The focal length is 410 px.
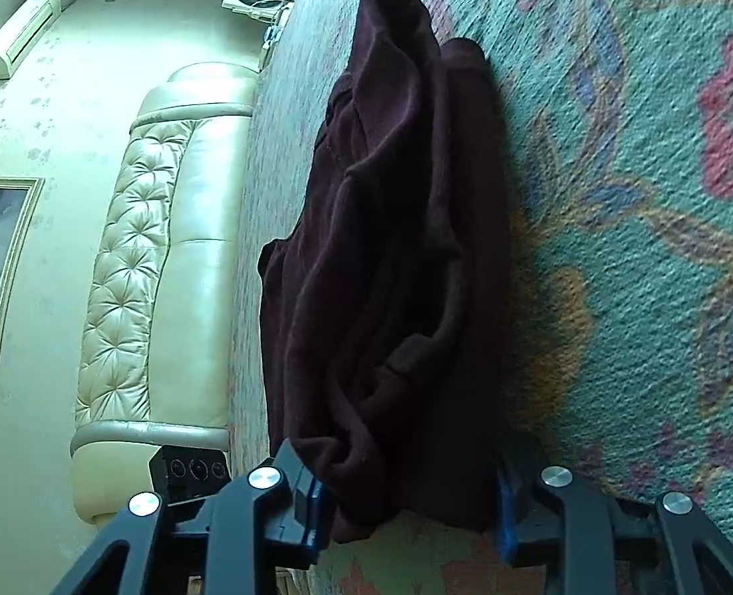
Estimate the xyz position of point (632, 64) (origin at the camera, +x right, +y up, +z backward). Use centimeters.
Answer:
(6.4, 5.9, -7.3)

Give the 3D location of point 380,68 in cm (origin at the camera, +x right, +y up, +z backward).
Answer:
(0.3, 7.3, -11.6)

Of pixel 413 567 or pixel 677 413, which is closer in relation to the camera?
pixel 677 413

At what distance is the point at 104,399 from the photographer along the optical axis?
39.62 inches

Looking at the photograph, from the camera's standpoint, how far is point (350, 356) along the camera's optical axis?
97 mm

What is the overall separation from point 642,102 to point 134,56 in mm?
2525

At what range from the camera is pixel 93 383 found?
40.66 inches

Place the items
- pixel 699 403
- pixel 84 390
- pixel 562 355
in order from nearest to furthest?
1. pixel 699 403
2. pixel 562 355
3. pixel 84 390

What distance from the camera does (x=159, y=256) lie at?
1220mm

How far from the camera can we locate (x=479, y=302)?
0.094 metres

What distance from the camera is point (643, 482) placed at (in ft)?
0.215

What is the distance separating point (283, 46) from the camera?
1.118 metres

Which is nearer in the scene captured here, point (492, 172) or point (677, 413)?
point (677, 413)

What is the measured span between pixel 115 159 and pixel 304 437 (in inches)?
74.17

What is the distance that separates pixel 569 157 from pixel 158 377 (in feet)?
3.897

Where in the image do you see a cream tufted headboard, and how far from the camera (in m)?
[147,268], 1.200 m

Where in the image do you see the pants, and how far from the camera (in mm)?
(393,241), 101 mm

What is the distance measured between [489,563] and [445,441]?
57 millimetres

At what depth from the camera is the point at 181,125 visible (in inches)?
56.35
